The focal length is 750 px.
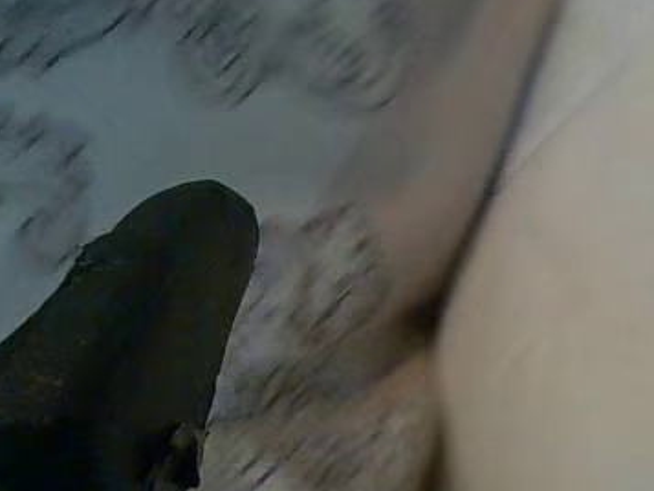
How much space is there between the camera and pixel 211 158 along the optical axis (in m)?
0.27

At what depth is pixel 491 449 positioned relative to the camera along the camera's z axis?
11.67 inches

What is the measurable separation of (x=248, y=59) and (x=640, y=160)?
171 mm

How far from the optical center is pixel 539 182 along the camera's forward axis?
34.3cm

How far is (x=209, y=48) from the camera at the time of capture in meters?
0.27

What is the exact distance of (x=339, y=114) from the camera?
304 millimetres

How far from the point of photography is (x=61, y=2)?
0.25 meters

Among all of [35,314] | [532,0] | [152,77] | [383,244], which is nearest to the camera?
[35,314]

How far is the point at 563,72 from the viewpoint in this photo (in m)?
0.37

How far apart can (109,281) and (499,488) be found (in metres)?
0.24

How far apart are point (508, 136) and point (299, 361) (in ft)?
0.53

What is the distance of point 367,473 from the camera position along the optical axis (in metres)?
0.30

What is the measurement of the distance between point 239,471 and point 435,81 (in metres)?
0.18

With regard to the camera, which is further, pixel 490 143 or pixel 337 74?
pixel 490 143

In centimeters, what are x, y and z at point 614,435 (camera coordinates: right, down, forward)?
(10.2, 6.8, 26.3)

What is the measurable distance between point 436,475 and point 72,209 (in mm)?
174

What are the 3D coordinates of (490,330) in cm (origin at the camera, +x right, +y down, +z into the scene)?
(7.0, 3.7, 32.2)

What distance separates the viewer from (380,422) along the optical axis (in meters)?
0.33

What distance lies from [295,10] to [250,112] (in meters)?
0.05

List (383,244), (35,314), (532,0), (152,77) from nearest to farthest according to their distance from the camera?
(35,314), (152,77), (383,244), (532,0)

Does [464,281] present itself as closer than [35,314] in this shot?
No

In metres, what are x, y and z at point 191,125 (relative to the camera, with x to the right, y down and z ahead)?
(-0.046, -0.042, 0.268)
